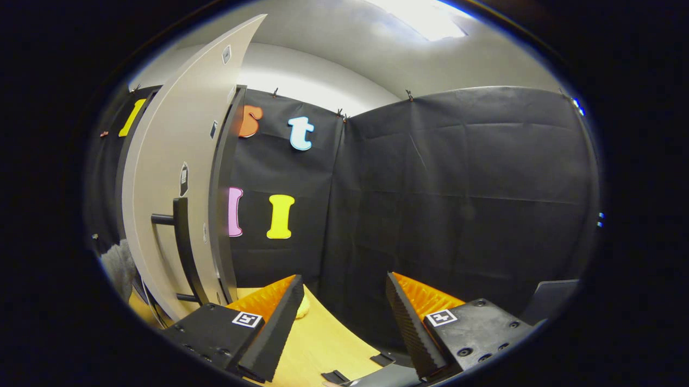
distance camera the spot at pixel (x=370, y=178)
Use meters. Depth: 0.972 meters.
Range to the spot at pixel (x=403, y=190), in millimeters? It's about 812 millimeters away.
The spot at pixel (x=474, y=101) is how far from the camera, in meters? Roughly 0.554 meters.
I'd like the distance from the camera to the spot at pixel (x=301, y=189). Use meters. 1.036 meters or so.
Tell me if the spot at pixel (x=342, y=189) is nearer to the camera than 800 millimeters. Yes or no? No
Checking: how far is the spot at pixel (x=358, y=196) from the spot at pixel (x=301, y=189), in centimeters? I'd say 34.8 centimeters.
